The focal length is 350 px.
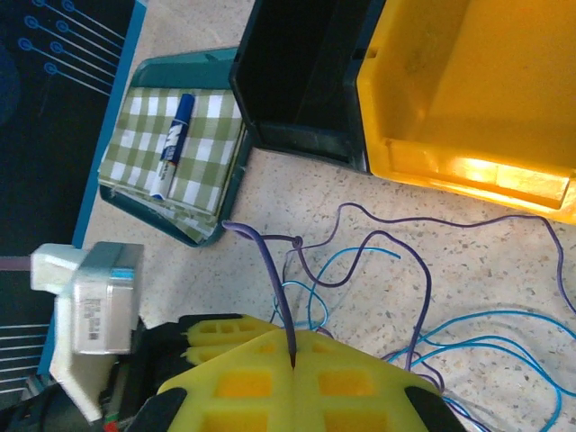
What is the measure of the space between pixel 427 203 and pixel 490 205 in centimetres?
3.8

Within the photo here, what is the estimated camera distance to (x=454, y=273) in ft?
0.714

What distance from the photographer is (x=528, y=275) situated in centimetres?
19.4

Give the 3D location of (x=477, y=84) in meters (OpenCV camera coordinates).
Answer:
(0.122, -0.088, 0.226)

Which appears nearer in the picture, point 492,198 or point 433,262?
point 492,198

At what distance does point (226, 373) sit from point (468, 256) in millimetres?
189

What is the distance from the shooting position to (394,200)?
0.252 meters

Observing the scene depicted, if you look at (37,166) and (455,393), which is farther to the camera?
(37,166)

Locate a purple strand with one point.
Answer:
(274, 279)

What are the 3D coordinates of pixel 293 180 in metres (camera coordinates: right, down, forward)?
(0.004, -0.035, 0.314)

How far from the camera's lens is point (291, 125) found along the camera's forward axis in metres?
0.268

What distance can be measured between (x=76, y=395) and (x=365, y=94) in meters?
0.206

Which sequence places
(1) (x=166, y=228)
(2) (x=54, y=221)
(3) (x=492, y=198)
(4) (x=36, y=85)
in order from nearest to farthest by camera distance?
(3) (x=492, y=198) → (1) (x=166, y=228) → (4) (x=36, y=85) → (2) (x=54, y=221)

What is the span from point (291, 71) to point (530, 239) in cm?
22.2

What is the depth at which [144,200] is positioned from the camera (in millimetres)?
450

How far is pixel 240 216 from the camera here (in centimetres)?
34.8

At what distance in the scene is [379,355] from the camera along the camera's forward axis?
236mm

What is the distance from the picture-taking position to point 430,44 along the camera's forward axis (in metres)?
0.222
